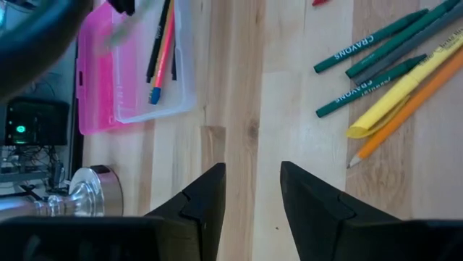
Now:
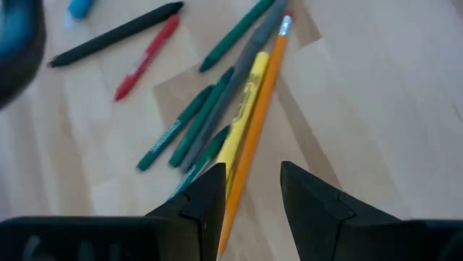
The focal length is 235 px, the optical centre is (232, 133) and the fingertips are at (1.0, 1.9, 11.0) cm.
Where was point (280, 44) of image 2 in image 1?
out of view
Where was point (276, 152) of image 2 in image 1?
out of view
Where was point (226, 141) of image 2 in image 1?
[417, 66]
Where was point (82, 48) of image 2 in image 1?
out of view
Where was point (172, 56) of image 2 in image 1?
out of view
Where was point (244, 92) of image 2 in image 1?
out of view
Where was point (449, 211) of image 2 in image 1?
out of view
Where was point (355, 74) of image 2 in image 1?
out of view
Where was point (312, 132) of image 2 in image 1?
out of view
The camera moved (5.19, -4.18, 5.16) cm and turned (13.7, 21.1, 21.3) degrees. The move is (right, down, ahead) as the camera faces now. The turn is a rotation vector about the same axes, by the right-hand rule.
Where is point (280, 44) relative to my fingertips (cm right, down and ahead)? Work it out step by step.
Same point in image 1: out of view, so can't triangulate
Depth ≈ 16.6 cm
Right of the camera = (x - centre x) × depth / focal length = (280 - 232) × 16.6 / 235 = 3.4 cm
Down from the camera = (y - centre y) × depth / focal length = (44 - 133) × 16.6 / 235 = -6.3 cm
Offset = (right, down, depth) - fingertips = (3.4, -6.3, 16.6) - (1.0, 1.9, 11.0) = (2.4, -8.2, 5.6) cm
Would the fingertips close on that exact spot? no
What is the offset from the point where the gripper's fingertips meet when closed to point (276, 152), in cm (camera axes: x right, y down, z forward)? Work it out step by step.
Same point in image 1: out of view, so can't triangulate
Depth ≈ 16.3 cm
Right of the camera = (x - centre x) × depth / focal length = (276 - 232) × 16.3 / 235 = 3.1 cm
Down from the camera = (y - centre y) × depth / focal length = (152 - 133) × 16.3 / 235 = 1.3 cm
Offset = (right, down, depth) - fingertips = (3.1, 1.3, 16.3) - (1.0, 1.9, 11.0) = (2.1, -0.6, 5.3) cm
Would the fingertips close on that exact spot? no
